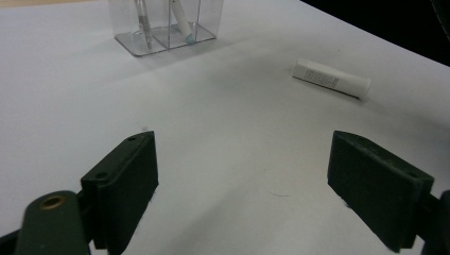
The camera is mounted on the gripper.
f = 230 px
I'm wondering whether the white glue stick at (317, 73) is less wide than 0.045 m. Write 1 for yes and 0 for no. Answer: 1
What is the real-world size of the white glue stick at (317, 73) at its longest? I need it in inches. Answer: about 3.4 in
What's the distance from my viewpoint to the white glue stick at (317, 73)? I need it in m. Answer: about 0.279 m
